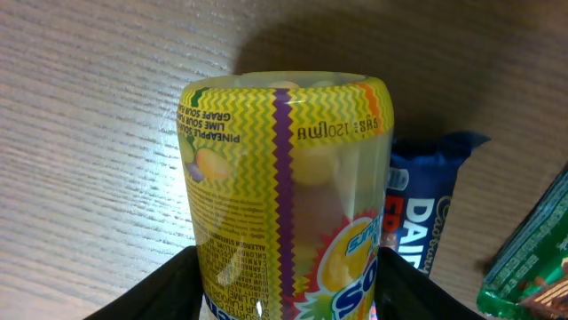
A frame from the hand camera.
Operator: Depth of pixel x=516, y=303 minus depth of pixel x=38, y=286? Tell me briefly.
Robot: Close to -0.026 m.
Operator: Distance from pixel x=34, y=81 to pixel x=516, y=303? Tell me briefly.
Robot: That's roughly 0.209 m.
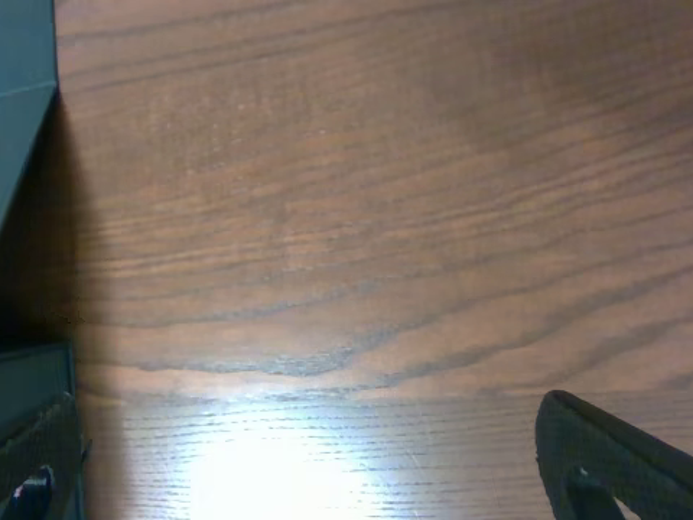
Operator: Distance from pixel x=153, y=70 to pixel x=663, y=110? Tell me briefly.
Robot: That's roughly 0.266 m.
